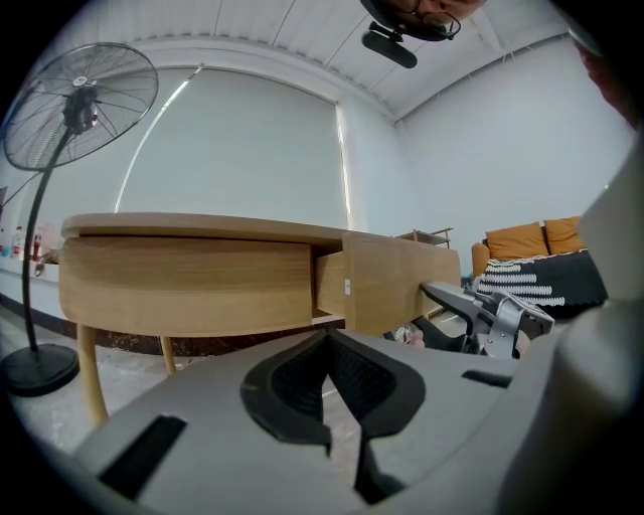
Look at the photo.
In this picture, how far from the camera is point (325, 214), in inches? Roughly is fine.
47
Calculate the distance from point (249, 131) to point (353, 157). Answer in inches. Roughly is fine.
38
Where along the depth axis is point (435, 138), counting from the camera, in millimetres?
1463
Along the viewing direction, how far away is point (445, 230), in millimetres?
1344
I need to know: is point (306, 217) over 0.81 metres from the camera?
Yes
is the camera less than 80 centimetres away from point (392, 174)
No
